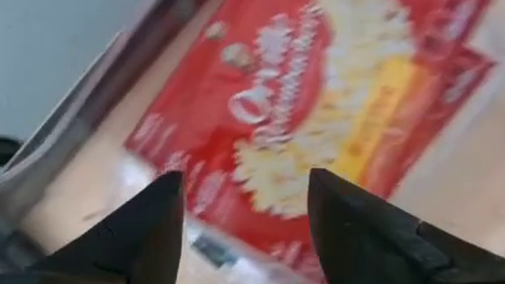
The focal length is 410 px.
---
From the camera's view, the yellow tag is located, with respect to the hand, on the right.
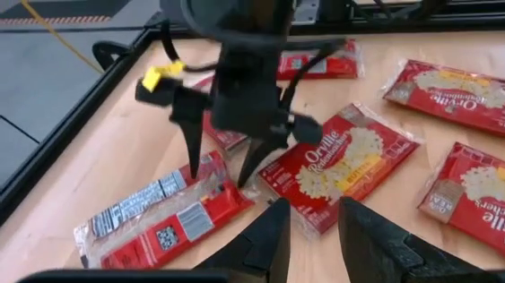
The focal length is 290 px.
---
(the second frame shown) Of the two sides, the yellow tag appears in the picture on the right.
